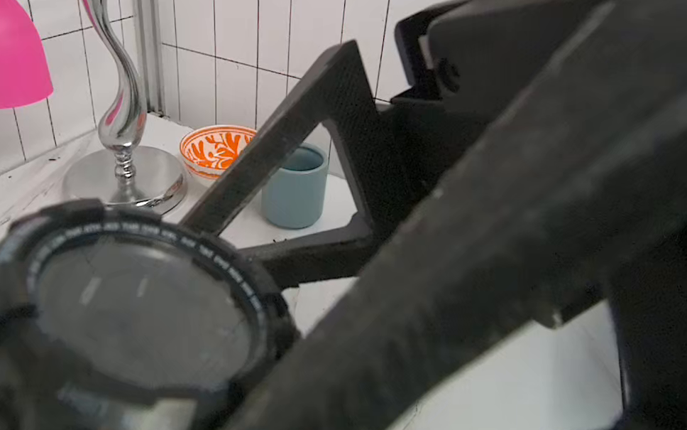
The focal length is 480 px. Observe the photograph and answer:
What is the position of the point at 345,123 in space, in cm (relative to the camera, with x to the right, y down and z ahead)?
(0.0, -2.3, 12.8)

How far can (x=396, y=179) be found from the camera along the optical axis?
138mm

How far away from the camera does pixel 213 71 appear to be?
753mm

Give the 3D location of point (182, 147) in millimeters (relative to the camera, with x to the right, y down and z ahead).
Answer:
(-193, -75, 543)

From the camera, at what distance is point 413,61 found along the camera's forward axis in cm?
12.9

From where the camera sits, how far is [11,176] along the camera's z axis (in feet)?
1.71

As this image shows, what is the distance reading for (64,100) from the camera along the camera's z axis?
63.4 cm

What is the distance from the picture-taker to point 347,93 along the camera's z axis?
127 mm

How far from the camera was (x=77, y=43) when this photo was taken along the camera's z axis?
24.71 inches

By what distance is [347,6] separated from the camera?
634 mm

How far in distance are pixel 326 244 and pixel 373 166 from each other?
2.4 centimetres

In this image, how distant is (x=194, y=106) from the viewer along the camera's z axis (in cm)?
79.8

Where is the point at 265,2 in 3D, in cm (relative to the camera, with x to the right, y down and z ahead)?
(-11.5, -29.2, 67.1)
